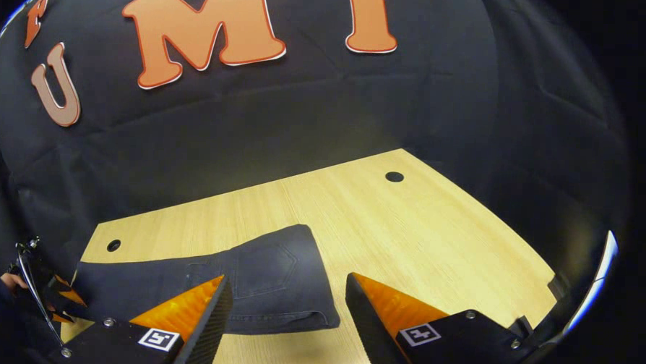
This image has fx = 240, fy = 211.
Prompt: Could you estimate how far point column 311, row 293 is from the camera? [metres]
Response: 0.313 metres

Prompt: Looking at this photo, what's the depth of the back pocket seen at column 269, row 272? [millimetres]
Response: 347 millimetres

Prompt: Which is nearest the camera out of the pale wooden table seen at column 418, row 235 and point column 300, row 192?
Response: The pale wooden table seen at column 418, row 235

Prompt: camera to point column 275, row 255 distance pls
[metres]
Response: 0.374 metres

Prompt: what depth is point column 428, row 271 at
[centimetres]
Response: 36.2 centimetres

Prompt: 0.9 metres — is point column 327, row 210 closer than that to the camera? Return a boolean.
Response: True

